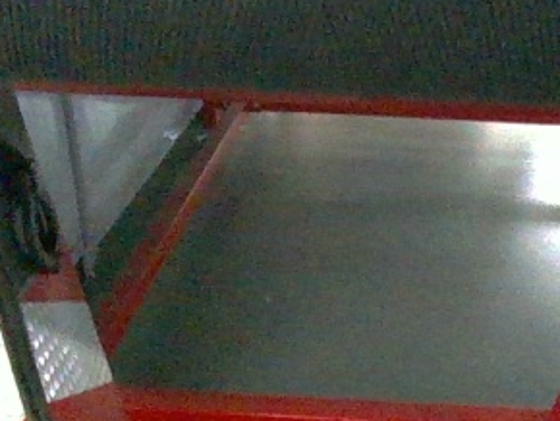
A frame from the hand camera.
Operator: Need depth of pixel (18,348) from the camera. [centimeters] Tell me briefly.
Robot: It's about 48.3 cm away.
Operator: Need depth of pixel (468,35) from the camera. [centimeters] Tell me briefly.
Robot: It's about 14.2 cm away.
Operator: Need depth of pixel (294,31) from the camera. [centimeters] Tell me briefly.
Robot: It's about 14.9 cm away.
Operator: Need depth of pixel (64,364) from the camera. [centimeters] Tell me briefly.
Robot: It's about 53.0 cm away.
